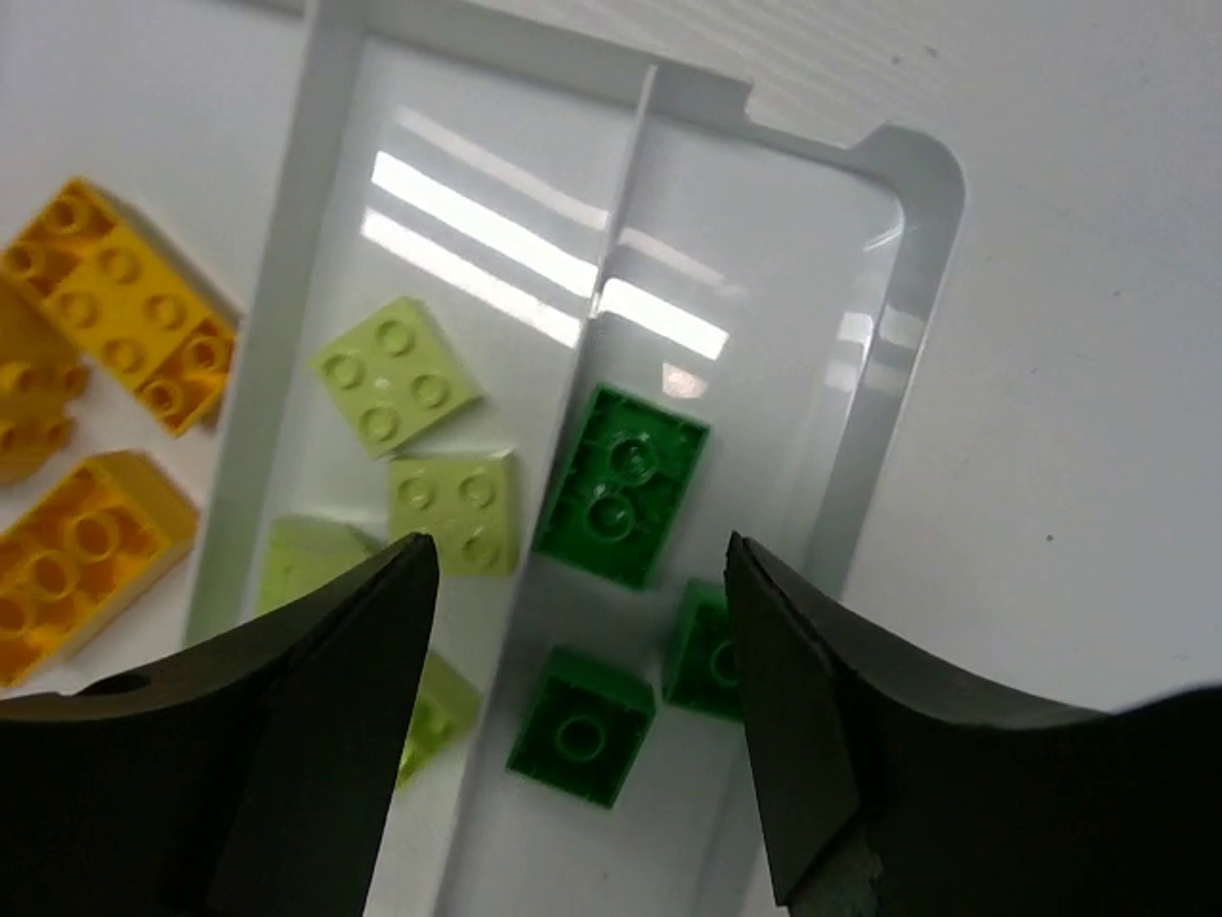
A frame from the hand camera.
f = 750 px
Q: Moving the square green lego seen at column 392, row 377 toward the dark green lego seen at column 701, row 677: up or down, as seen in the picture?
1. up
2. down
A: 2.
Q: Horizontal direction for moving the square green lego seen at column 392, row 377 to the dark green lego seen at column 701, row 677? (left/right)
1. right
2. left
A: 1.
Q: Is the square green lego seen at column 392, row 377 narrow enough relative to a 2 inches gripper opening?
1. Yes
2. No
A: 1.
